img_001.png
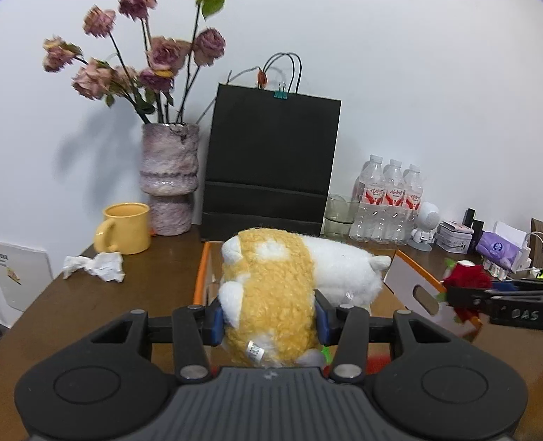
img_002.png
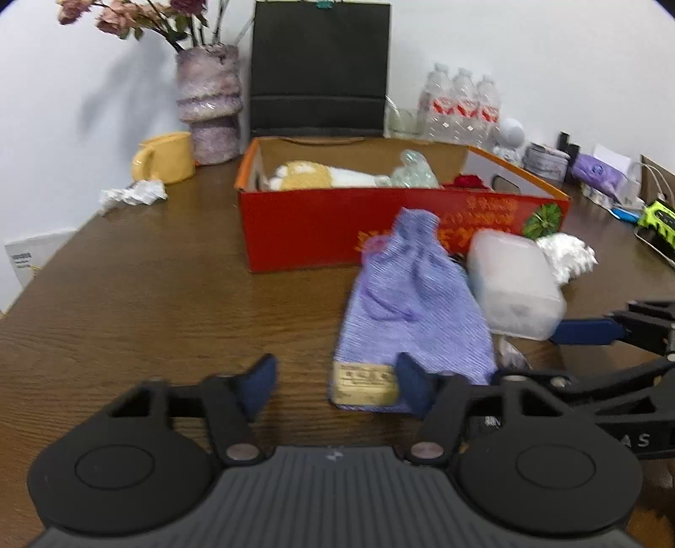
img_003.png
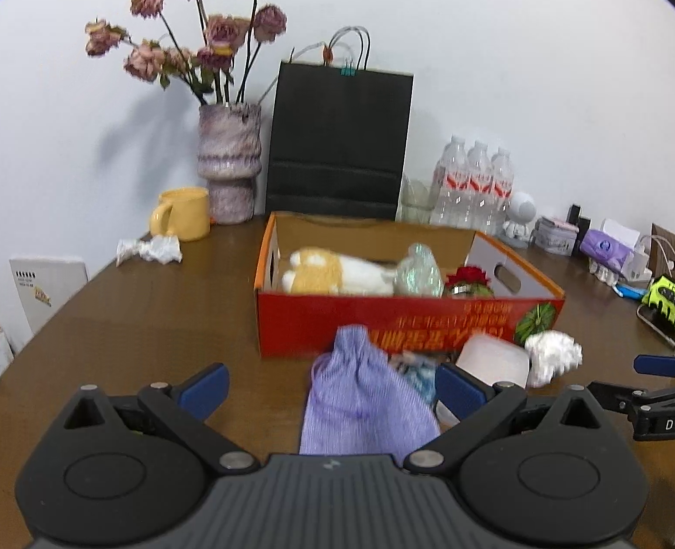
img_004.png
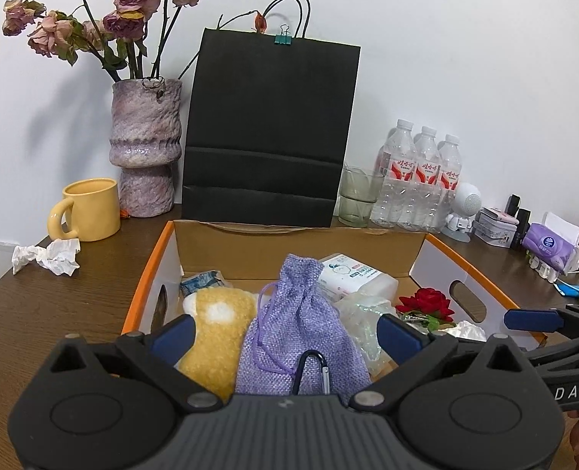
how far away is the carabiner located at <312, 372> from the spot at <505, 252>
66.1 centimetres
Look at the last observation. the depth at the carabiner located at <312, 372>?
17.4 centimetres
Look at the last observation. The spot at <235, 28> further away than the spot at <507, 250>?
No
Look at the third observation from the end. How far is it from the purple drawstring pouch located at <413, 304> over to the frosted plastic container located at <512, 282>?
7.2 centimetres
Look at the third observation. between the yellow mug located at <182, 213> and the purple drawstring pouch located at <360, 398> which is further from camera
The yellow mug
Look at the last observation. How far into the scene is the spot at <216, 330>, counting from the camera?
17.7 centimetres
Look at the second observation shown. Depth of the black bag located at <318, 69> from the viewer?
47.4 centimetres
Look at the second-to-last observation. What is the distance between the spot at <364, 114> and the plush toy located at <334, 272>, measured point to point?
36.5 centimetres
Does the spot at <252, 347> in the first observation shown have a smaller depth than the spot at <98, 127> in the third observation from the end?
Yes
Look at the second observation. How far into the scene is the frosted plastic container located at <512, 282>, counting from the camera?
18.7 centimetres
